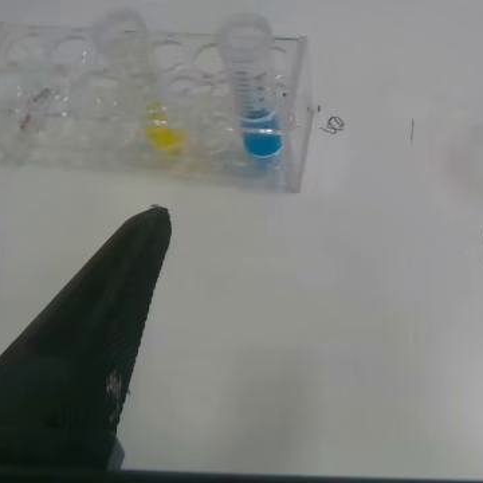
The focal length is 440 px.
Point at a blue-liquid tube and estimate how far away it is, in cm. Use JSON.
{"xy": [244, 38], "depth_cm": 24.1}
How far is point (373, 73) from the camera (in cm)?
37.7
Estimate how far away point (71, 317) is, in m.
0.081
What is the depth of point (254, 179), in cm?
33.7
